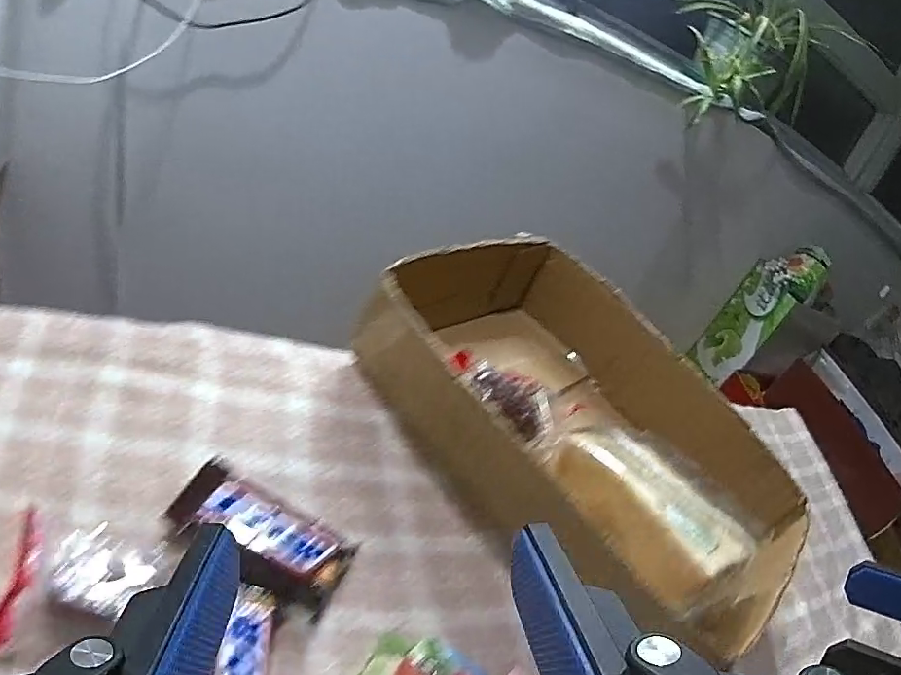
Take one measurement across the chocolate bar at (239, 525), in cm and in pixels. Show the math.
True span ≈ 7.2 cm
Endpoints: (182, 490), (337, 585)
Apparent span = √((337 - 182)² + (585 - 490)²) = 182 px
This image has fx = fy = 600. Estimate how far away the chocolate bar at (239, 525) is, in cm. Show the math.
Depth = focal length · true span / apparent span = 600 · 7.2 / 182 = 23.7 cm
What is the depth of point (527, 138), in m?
0.65
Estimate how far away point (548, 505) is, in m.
0.24
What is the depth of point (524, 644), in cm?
24.7
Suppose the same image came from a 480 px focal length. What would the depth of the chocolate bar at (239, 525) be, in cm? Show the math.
Depth = focal length · true span / apparent span = 480 · 7.2 / 182 = 19.0 cm
